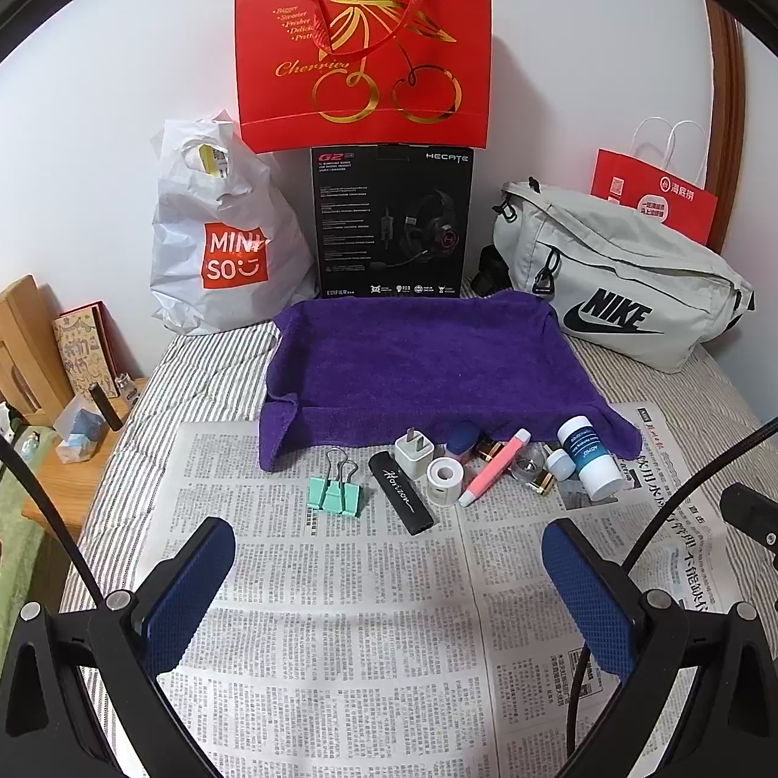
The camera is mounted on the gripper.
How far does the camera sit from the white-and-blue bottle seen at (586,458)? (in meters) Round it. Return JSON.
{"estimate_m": 0.29}
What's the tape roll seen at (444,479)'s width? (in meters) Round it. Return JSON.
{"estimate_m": 0.03}
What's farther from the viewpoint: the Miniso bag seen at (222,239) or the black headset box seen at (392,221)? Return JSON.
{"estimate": "black headset box"}
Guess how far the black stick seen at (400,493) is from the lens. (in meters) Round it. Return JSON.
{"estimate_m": 0.29}
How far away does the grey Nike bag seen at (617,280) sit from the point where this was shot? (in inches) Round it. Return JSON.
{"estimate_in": 15}
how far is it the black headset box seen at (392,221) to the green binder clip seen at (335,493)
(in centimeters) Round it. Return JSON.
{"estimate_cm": 36}
